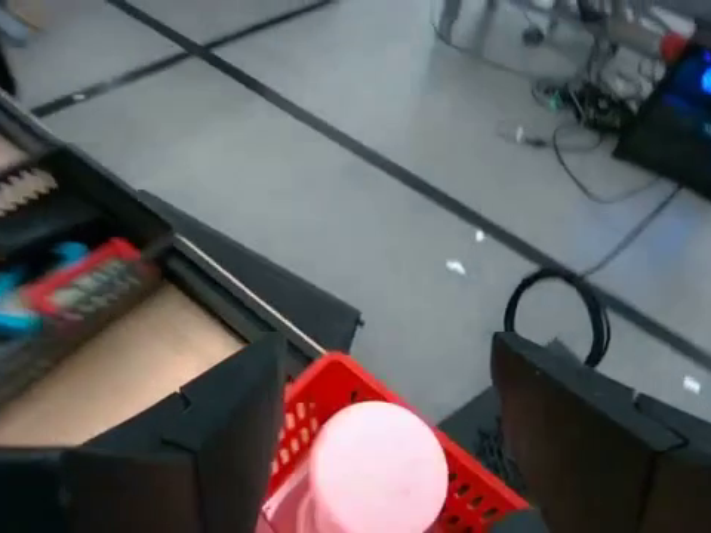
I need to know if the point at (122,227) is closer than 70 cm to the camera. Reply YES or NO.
YES
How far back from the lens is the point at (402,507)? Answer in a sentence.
It's roughly 14 cm from the lens.
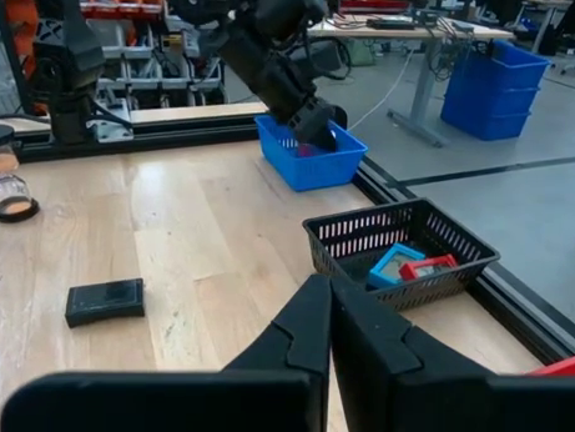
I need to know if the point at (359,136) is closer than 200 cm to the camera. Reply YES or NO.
NO
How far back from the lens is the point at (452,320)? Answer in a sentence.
It's roughly 37 cm from the lens.
